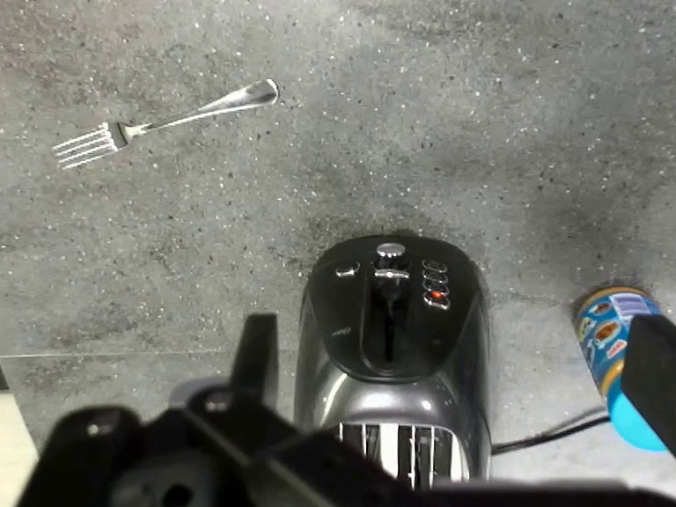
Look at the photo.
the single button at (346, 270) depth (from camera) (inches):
21.2
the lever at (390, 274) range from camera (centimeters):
51.5
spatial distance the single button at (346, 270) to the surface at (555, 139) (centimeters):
20.1
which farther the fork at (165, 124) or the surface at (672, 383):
fork at (165, 124)
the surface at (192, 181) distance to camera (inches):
22.3
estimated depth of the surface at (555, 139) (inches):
20.8
